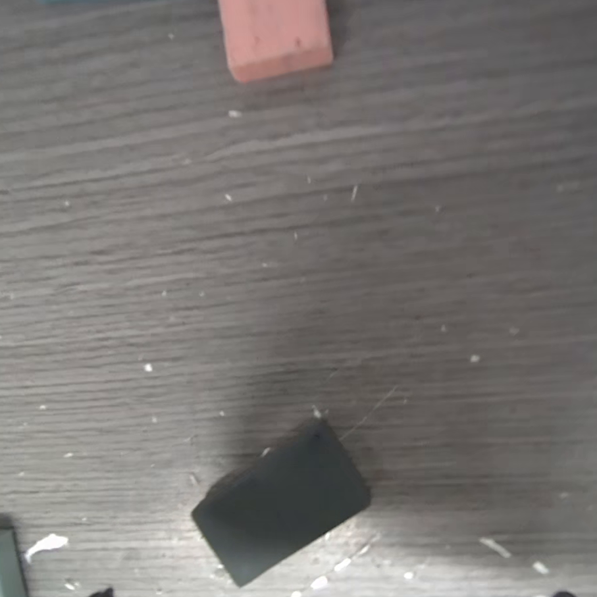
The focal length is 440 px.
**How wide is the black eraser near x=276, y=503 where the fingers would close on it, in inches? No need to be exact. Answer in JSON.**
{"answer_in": 1}

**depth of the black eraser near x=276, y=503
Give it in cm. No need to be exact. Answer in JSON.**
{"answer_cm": 12}

